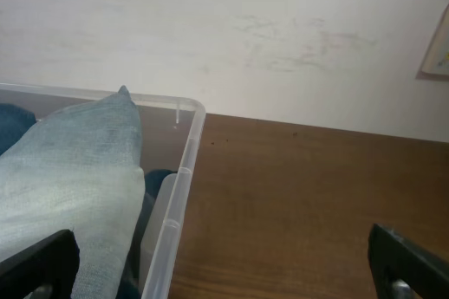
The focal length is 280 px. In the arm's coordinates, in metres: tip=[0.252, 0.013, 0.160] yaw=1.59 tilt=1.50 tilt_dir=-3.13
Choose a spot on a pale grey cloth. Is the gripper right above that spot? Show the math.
Pale grey cloth: pixel (62, 182)
Spot straight below the gripper: below the image
Gap right in the image ≈ -0.106 m
Gap up in the image ≈ 0.101 m
Image right, in the arm's axes = (cos(yaw), sin(yaw)) = (cos(1.59), sin(1.59)) = (-0.019, 1.000)
Image up, in the arm's axes = (-sin(yaw), cos(yaw)) = (-1.000, -0.019)
Move = gap right * image right + gap up * image up = -0.106 * (-0.019, 1.000) + 0.101 * (-1.000, -0.019) = (-0.099, -0.108) m
Goal = tip + move = (0.252, 0.013) + (-0.099, -0.108) = (0.153, -0.095) m
Length of the move = sqrt((-0.099)^2 + (-0.108)^2) = 0.147 m
Lined up (within 0.02 m)? 0.147 >= 0.02, so no
